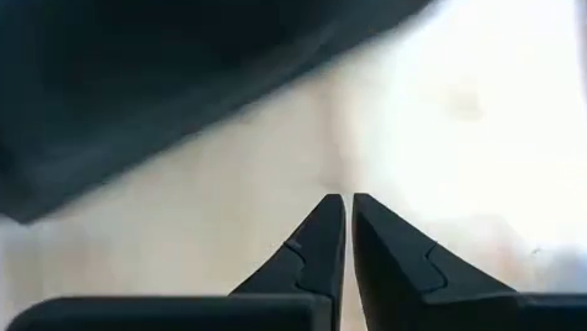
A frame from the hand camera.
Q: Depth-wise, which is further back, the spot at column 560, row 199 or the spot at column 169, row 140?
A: the spot at column 560, row 199
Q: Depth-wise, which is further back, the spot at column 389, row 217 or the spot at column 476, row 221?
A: the spot at column 476, row 221
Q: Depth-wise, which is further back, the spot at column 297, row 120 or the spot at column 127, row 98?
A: the spot at column 297, row 120
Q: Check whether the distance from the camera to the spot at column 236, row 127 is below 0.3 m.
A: yes
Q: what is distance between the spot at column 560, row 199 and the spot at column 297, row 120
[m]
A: 0.180 m
